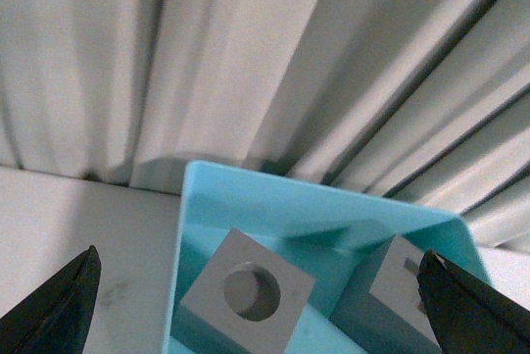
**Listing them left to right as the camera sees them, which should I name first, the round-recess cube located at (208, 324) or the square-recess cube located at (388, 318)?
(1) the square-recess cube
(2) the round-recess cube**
(2)

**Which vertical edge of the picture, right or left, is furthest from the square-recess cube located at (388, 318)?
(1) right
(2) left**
(2)

